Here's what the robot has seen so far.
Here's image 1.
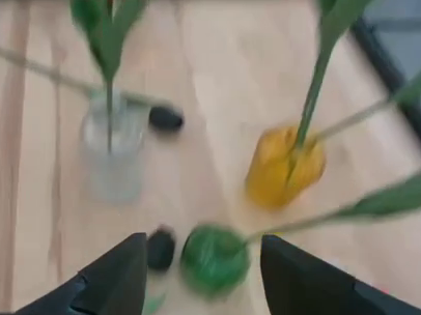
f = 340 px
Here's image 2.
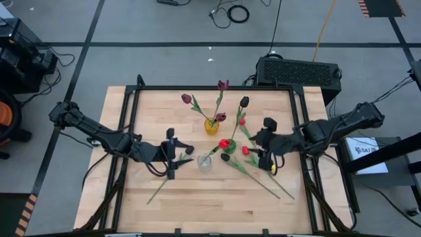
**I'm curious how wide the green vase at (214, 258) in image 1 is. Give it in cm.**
~6.1cm

